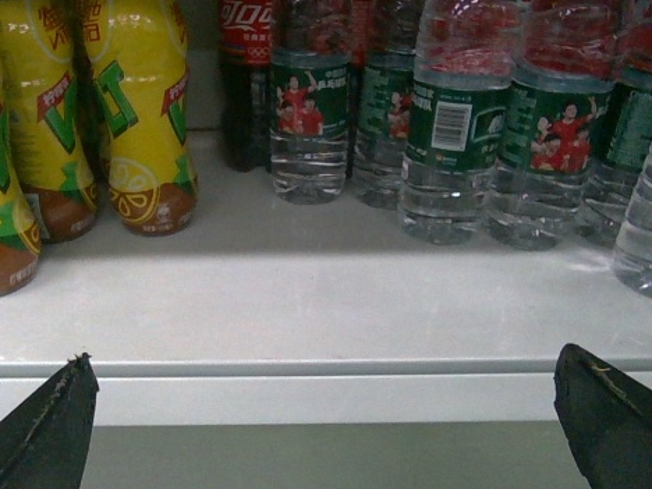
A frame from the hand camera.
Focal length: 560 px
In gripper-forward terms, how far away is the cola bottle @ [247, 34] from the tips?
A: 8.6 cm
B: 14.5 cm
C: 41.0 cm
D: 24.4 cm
C
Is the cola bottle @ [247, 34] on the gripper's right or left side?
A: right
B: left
B
